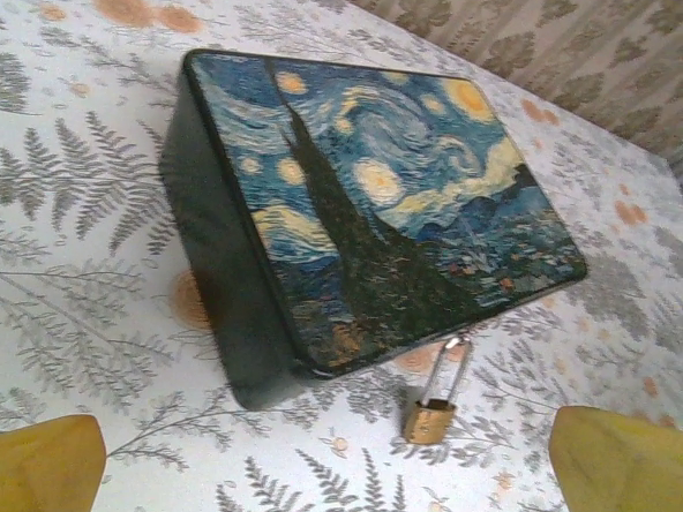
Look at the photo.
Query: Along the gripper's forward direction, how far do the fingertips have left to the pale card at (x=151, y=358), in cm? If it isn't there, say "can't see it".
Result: can't see it
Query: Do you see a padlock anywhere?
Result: yes
